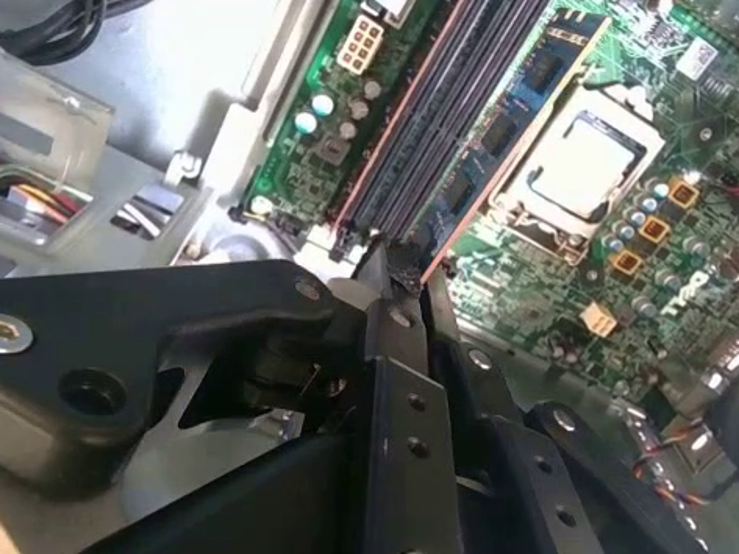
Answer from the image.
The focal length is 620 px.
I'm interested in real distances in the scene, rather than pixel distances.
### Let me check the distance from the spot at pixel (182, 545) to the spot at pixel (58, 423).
1.8 centimeters

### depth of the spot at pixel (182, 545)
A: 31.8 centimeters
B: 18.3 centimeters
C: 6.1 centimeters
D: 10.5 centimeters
C

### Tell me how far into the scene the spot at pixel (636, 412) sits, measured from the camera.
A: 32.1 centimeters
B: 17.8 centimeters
A

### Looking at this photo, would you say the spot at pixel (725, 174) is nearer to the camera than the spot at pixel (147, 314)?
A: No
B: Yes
A

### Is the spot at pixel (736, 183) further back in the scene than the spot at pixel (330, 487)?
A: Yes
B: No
A

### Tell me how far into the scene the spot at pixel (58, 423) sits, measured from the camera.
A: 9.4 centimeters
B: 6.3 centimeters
B

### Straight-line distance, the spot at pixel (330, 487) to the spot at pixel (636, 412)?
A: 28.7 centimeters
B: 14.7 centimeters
A

